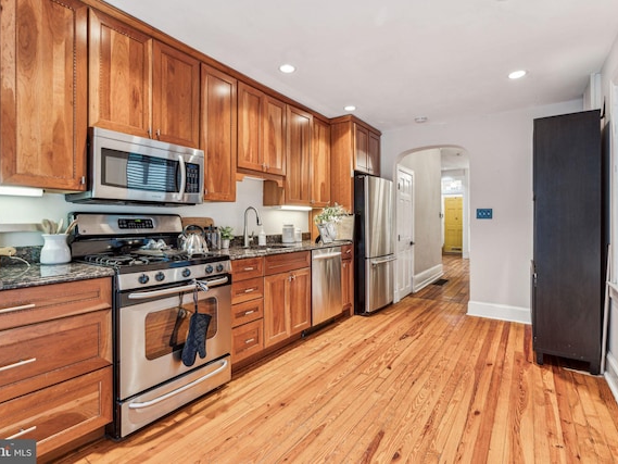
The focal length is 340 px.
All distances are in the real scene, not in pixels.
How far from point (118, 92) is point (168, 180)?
2.07 feet

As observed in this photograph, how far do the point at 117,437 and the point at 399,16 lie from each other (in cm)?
303

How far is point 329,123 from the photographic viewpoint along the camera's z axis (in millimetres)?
4430

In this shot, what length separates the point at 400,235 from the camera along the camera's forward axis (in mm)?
5092

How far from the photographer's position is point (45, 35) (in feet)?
6.20

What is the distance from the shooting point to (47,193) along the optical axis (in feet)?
7.18

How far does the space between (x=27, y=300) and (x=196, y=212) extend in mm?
1622

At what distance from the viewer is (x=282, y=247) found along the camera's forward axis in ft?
11.2

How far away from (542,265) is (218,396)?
2.71 meters

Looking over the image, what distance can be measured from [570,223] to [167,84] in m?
3.26

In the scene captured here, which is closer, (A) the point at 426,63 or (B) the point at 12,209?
(B) the point at 12,209

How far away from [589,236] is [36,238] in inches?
154

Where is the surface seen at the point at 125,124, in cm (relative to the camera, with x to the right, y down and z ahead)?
(-121, -71, 226)

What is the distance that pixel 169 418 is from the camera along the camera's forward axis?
2.07m

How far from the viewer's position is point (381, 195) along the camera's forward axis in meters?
4.51

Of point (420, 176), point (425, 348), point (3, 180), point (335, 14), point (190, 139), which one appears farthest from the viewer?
point (420, 176)

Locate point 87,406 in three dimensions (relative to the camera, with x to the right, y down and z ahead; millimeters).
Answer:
(-1122, 886, 1732)

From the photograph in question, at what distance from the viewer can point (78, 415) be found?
1701 mm

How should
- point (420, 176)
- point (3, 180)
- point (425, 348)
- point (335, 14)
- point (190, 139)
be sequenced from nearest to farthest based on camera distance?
point (3, 180) → point (335, 14) → point (190, 139) → point (425, 348) → point (420, 176)

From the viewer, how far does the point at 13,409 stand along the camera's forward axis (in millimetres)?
1491

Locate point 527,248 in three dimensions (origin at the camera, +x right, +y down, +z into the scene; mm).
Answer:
(2604, 195, 4081)

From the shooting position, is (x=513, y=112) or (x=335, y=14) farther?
(x=513, y=112)
